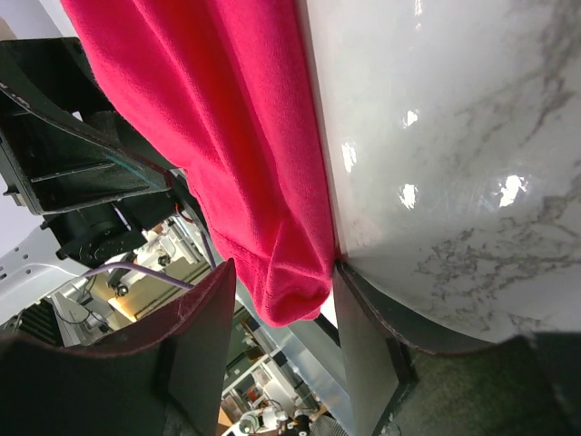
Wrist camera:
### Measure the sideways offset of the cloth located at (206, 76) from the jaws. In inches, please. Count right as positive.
-0.9

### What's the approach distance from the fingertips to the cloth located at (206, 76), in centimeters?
2.2

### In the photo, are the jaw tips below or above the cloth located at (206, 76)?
below

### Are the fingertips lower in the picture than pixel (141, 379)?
no

